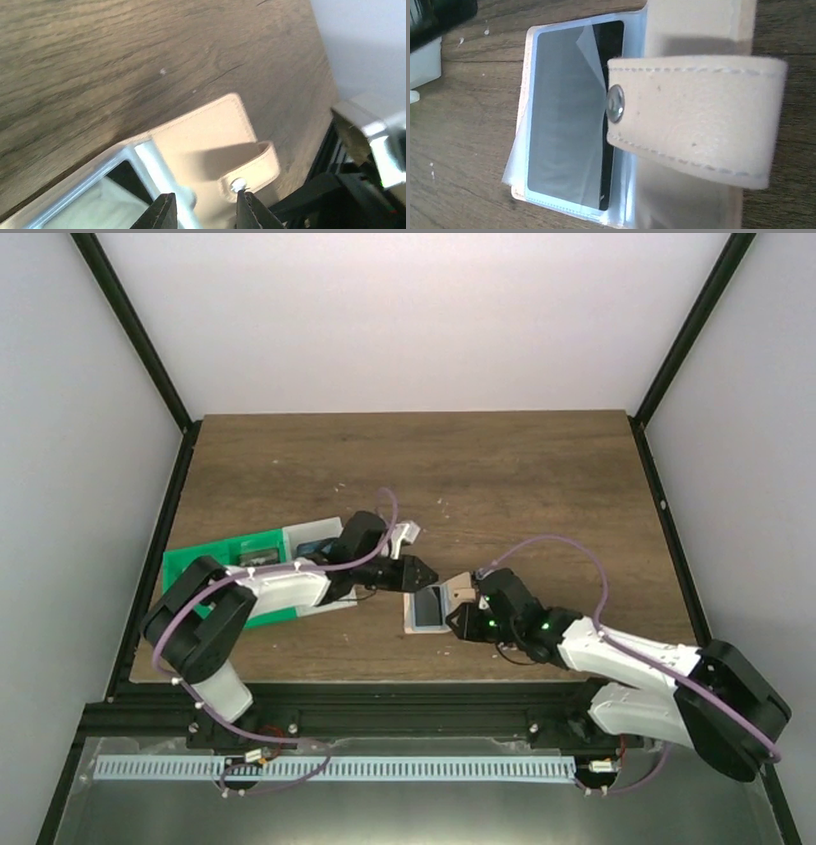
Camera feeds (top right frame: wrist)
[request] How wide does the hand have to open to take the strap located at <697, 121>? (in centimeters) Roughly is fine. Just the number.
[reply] 2
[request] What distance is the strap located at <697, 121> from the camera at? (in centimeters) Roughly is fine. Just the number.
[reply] 5
